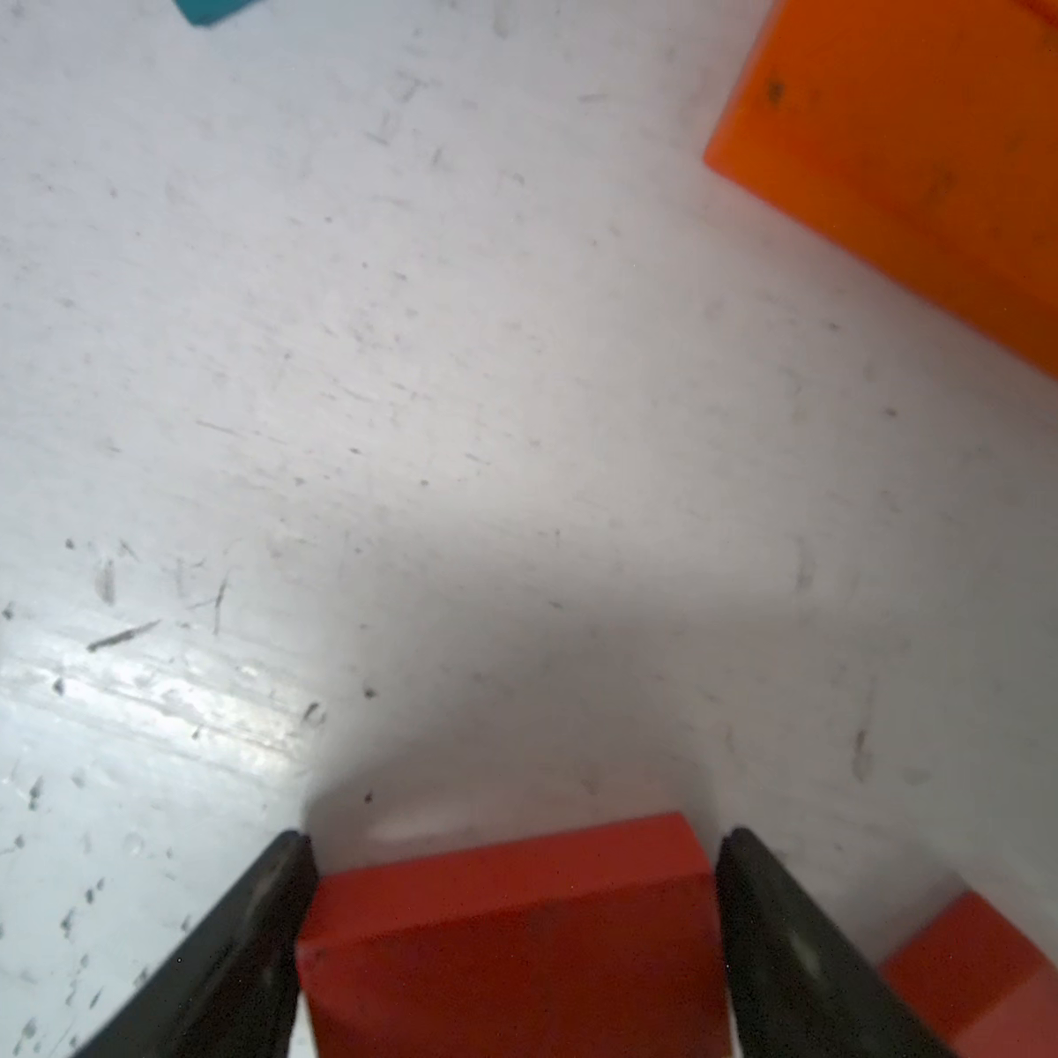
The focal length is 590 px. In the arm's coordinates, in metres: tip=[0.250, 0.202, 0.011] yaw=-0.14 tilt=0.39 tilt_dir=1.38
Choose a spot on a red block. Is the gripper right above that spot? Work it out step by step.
Red block: at (511, 935)
Where the gripper would land: (522, 863)
Offset right in the image ~ -0.002 m
Offset up in the image ~ -0.001 m
Image right, in the arm's axes = (cos(yaw), sin(yaw)) = (cos(-0.14), sin(-0.14)) = (0.990, -0.140)
Image up, in the arm's axes = (-sin(yaw), cos(yaw)) = (0.140, 0.990)
Move = offset right * image right + offset up * image up = -0.002 * (0.990, -0.140) + (-0.001) * (0.140, 0.990) = (-0.002, -0.001) m
Goal = tip + move = (0.250, 0.202) + (-0.002, -0.001) = (0.248, 0.201) m
Distance to move = sqrt((-0.002)**2 + (-0.001)**2) = 0.002 m
Lined up (within 0.02 m)? 0.002 < 0.02, so yes
